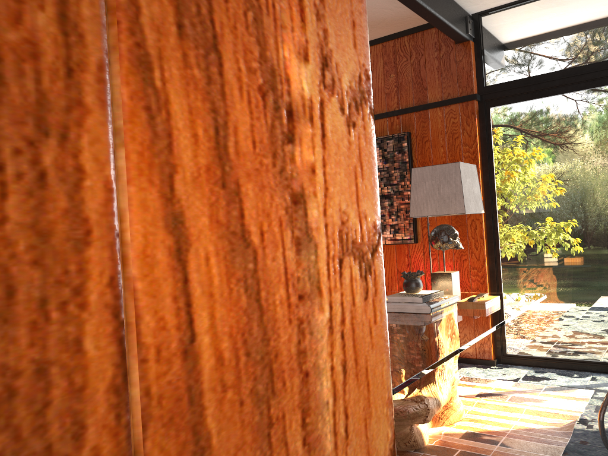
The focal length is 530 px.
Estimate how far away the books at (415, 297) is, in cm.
266.5
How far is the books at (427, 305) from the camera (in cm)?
265.2
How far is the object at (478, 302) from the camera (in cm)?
258.3
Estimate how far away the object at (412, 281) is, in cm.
268.2
